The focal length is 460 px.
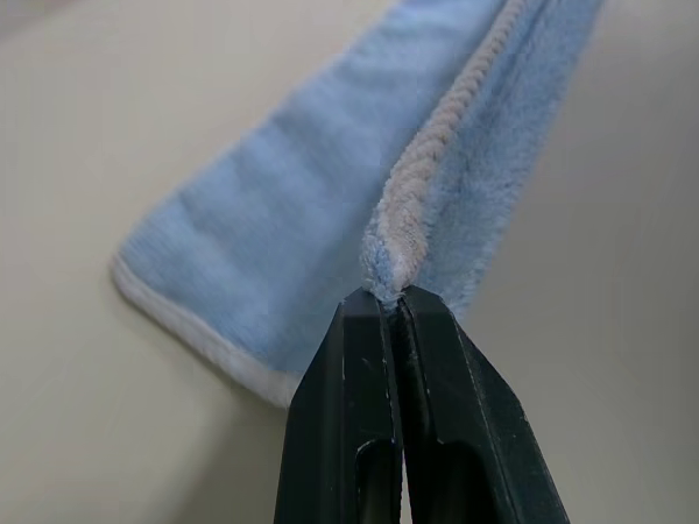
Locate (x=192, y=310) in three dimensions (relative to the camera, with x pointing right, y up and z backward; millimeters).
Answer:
(-54, -17, -156)

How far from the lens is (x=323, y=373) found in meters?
0.069

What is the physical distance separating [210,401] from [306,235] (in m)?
0.063

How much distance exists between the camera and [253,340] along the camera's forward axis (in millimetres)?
144

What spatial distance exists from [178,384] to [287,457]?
0.313ft

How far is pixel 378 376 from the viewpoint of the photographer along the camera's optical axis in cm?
6.5

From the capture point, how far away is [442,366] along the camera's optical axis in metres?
0.067

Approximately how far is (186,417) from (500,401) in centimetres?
10.4

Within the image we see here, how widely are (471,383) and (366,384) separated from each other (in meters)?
0.015

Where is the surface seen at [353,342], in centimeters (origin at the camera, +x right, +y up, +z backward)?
(0.1, -1.3, -7.1)

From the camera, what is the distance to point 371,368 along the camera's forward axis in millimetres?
66

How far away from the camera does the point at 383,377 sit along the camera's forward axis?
0.214ft

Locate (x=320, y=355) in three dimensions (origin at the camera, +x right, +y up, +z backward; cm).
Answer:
(-0.5, -1.5, -7.3)

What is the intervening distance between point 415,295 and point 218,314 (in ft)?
0.293

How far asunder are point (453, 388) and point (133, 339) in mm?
128

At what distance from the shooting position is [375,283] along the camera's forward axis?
86 millimetres

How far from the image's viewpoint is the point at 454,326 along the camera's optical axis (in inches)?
2.91

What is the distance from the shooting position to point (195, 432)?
0.134 metres
